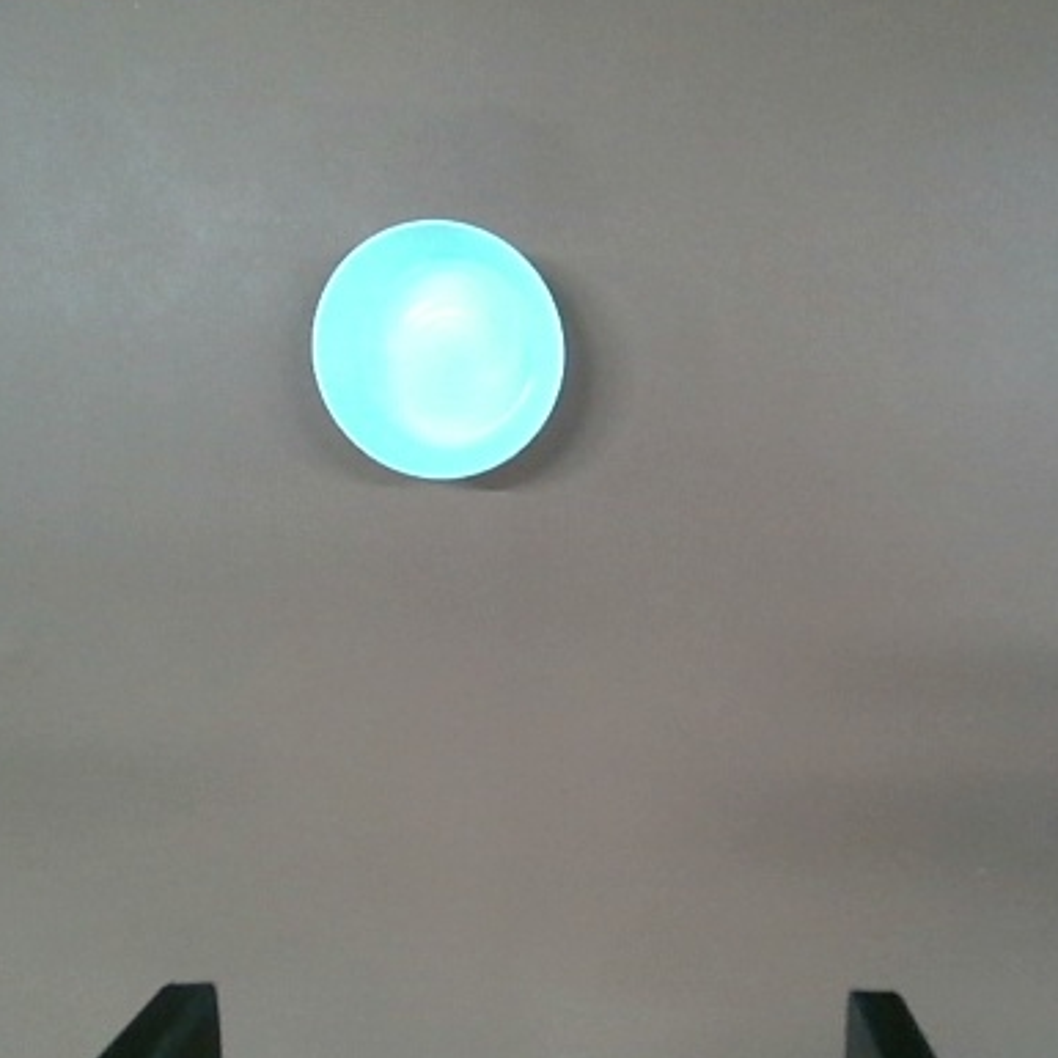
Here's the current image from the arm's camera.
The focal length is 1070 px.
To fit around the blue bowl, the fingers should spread 0.121 metres.
